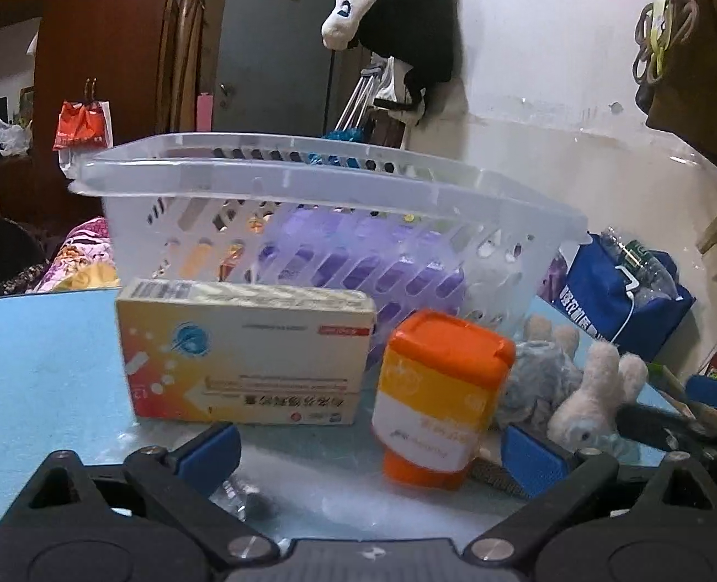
does the spot at pixel (89, 257) sit closer to the lens than the spot at pixel (533, 271) does
Yes or no?
Answer:
no
Looking at this photo, what's the depth of the spot at pixel (579, 434)? A rough figure will do. Tell me briefly.
Answer:
The depth is 17 cm.
I'm trying to tell which is farther from the camera, the spot at pixel (633, 180) or the spot at pixel (488, 94). Tell me briefly.
Answer:
I think the spot at pixel (488, 94).
Find the distance between the spot at pixel (474, 484) and the camera. A rough figure will do. Tell me briefly.
Answer:
Approximately 17 cm.
the camera and the spot at pixel (223, 220) more than 30 cm apart? Yes or no?
Answer:
no
